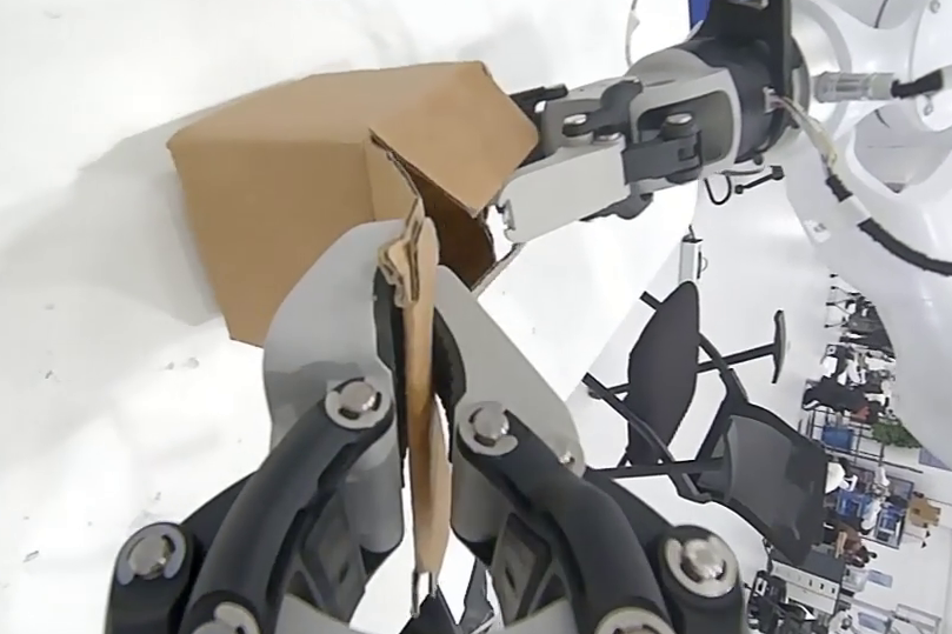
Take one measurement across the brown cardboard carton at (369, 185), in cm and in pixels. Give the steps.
Physical span ≈ 12.8 cm
Endpoints: (193, 235), (536, 139)
Span in the image = √((536 − 193)² + (235 − 139)²) = 356 px
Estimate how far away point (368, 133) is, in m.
0.150
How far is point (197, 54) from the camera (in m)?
0.210
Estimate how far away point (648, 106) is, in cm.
20.2
